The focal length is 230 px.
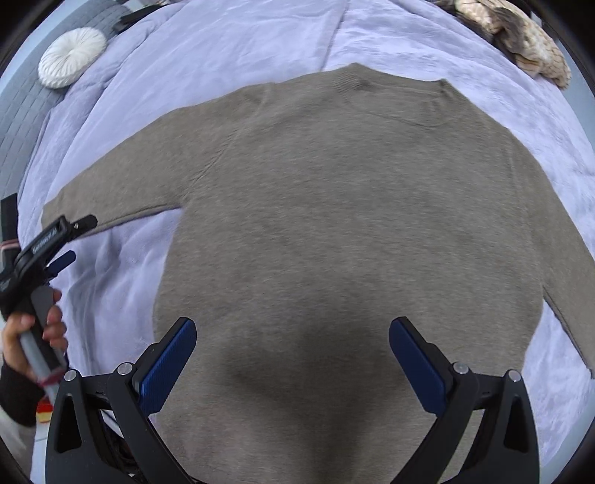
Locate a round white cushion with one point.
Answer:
(73, 56)

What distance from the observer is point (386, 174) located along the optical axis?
7.02 inches

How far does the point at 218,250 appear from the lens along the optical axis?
190mm

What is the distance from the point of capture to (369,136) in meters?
0.184

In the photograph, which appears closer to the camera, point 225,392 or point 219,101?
point 225,392

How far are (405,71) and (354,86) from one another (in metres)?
0.086

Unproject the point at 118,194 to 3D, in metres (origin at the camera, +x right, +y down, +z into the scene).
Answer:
(-0.226, -0.076, 0.222)

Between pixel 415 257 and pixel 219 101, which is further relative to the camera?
pixel 219 101

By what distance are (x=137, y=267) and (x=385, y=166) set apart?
264 millimetres

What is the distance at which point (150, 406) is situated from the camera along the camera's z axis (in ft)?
0.191

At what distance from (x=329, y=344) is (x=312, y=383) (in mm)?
36

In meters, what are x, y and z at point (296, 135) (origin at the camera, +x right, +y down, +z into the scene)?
(0.001, -0.108, 0.191)

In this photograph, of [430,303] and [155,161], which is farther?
[155,161]

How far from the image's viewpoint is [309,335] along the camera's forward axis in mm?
170

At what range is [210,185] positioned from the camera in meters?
0.199

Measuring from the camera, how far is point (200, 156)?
208 mm

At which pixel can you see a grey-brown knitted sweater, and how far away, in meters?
(335, 223), 0.180 meters

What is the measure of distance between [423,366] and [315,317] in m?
0.105

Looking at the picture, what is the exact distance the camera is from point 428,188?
17.2 centimetres

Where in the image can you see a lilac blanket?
(231, 41)
